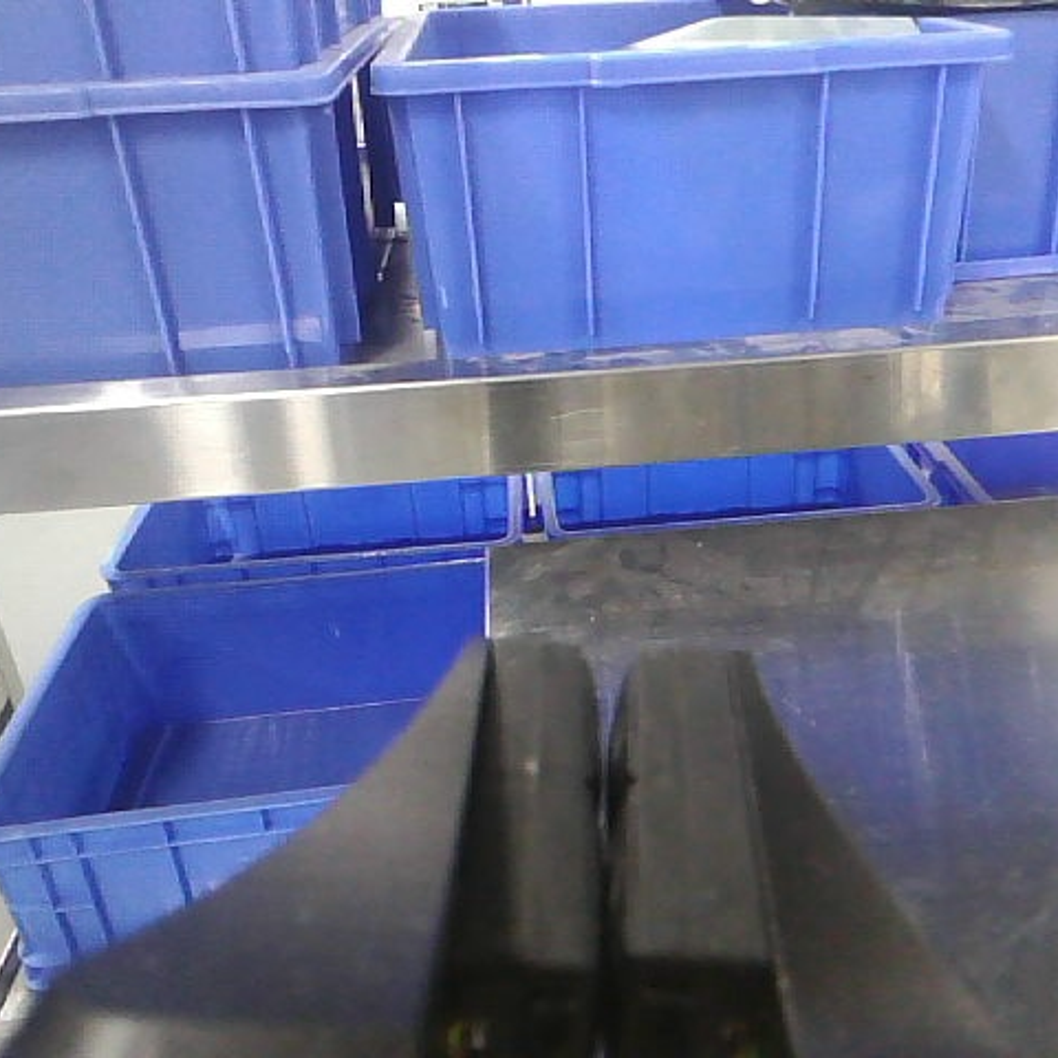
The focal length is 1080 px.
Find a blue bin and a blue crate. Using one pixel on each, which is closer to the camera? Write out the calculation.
Blue bin: pixel (190, 726), depth ≈ 116.2 cm
Blue crate: pixel (607, 197), depth ≈ 61.0 cm
Depths: 61.0 < 116.2
Closer: blue crate
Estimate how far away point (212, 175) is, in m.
0.574
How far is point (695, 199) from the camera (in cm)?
61.6
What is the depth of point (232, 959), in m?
0.062
